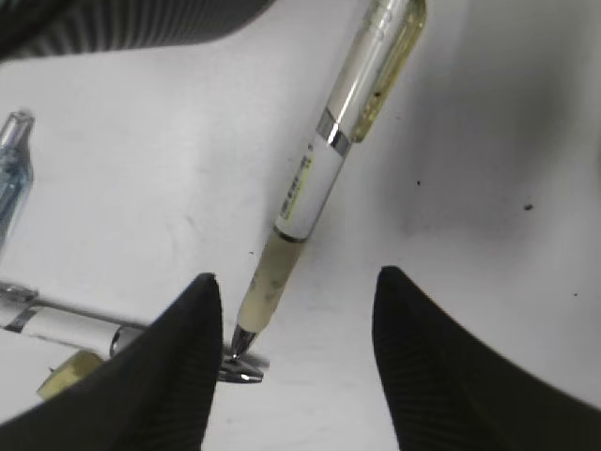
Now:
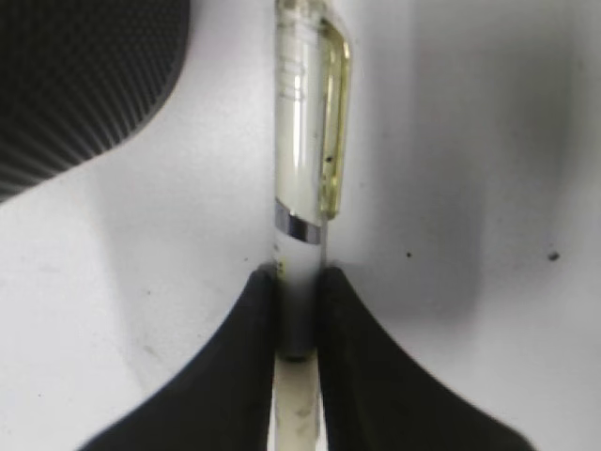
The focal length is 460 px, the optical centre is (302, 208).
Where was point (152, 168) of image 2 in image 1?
[236, 66]
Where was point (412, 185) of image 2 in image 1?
[435, 126]
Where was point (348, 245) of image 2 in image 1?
[373, 165]
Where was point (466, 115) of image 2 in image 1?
[490, 78]
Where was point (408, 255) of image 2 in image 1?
[418, 182]
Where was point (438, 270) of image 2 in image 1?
[437, 200]
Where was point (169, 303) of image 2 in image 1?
[218, 182]
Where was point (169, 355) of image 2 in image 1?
[206, 227]
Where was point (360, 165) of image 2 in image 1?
[399, 101]
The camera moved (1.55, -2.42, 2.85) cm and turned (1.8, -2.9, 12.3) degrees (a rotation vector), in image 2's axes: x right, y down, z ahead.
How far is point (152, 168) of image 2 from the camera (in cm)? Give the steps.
Same point in image 1: (236, 66)
Lens distortion: small
Corrected for the turn = (236, 66) rotated by (-1.8, 2.9, -12.3) degrees = (233, 97)
Shift in x = 233 − 152 = 81 px
Pixels from centre = 233 − 302 = -69 px
Depth = (focal length × move right − pixels from centre × move ahead) / shift = (460 × 1.55 − (-69) × 2.85) / 81 = (713 − (-196.65)) / 81 = 909.65 / 81 = 11.2 cm
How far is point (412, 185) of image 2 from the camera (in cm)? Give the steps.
Same point in image 1: (435, 126)
Lens distortion: small
Corrected for the turn = (435, 126) rotated by (-1.8, 2.9, -12.3) degrees = (440, 110)
Shift in y = 110 − 185 = -75 px
Pixels from centre = 110 − 208 = -98 px
Depth = (focal length × move down − pixels from centre × move ahead) / shift = (460 × (-2.42) − (-98) × 2.85) / (-75) = (-1113.2 − (-279.3)) / (-75) = -833.9 / (-75) = 11.1 cm
